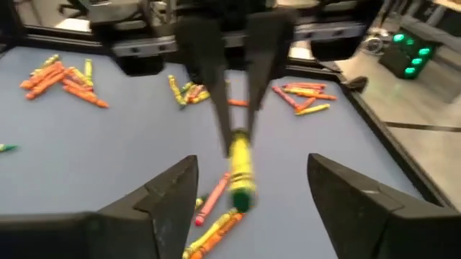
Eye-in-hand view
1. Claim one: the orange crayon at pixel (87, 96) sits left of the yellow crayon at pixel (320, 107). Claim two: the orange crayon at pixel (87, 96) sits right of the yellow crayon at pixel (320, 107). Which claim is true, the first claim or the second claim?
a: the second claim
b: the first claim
b
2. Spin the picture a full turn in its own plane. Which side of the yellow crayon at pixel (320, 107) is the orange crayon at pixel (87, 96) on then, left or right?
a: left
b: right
a
